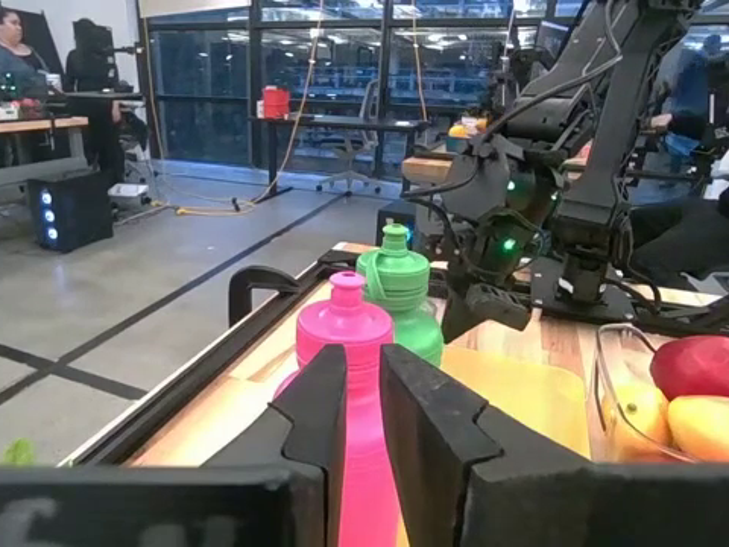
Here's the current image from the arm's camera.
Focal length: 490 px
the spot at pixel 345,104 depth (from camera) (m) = 4.72
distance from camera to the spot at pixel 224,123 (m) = 5.15
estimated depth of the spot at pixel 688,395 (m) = 0.35
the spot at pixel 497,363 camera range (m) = 0.44
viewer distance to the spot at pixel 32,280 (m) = 2.79
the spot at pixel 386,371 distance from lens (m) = 0.10
